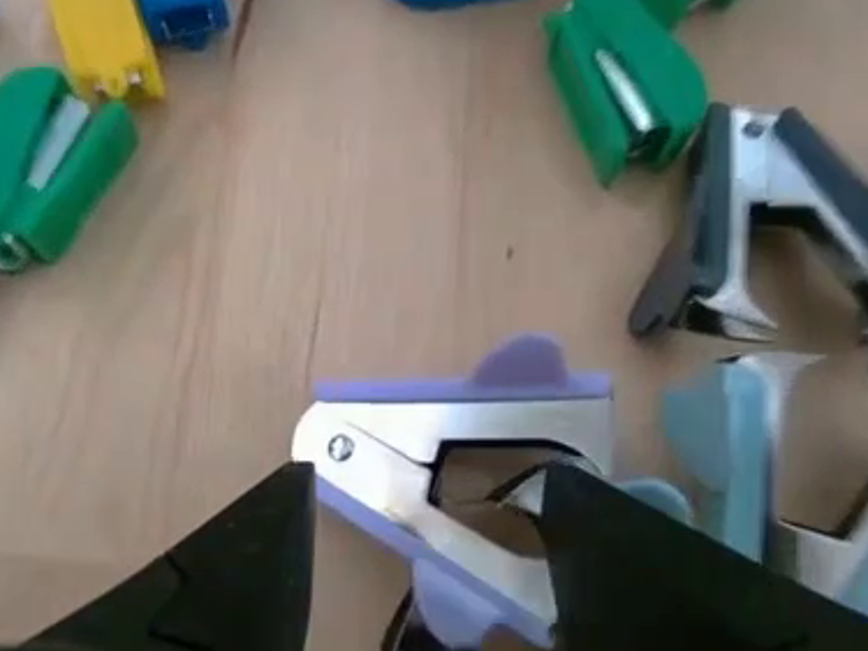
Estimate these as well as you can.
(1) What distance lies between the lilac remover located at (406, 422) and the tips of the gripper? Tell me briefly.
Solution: The lilac remover located at (406, 422) is located 0.9 inches from the end effector's fingertips.
